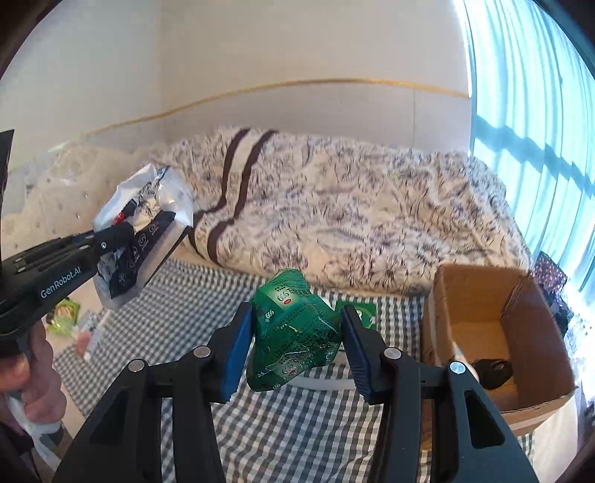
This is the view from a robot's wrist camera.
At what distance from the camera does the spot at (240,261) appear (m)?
0.583 m

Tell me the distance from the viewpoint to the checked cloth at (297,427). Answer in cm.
27.3 cm

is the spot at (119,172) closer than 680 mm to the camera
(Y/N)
N

